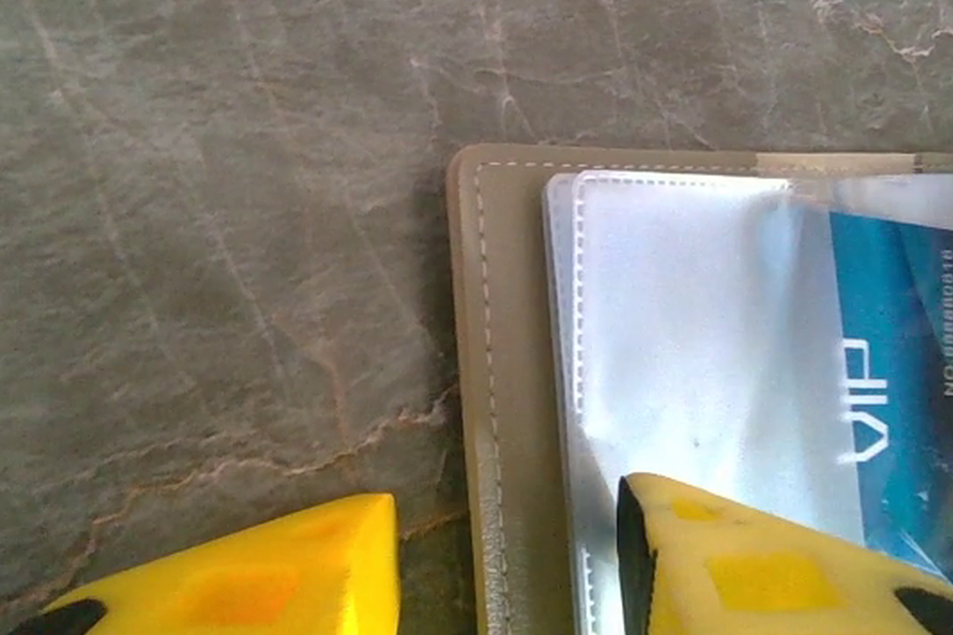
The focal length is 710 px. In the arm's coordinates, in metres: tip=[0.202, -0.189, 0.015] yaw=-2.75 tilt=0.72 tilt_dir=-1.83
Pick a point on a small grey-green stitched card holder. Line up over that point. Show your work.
Small grey-green stitched card holder: pixel (465, 362)
Where the gripper would land: (498, 506)
Gap right in the image: about -0.005 m
Gap up in the image: about 0.019 m
Image right, in the arm's axes = (cos(yaw), sin(yaw)) = (cos(-2.75), sin(-2.75)) = (-0.924, -0.382)
Image up, in the arm's axes = (-sin(yaw), cos(yaw)) = (0.382, -0.924)
Move = gap right * image right + gap up * image up = -0.005 * (-0.924, -0.382) + 0.019 * (0.382, -0.924) = (0.012, -0.016) m
New position = tip + move = (0.202, -0.189) + (0.012, -0.016) = (0.214, -0.205) m
Distance to move = sqrt(0.012^2 + (-0.016)^2) = 0.02000 m
Lined up before the move (within 0.02 m)? 0.02000 >= 0.02, so no
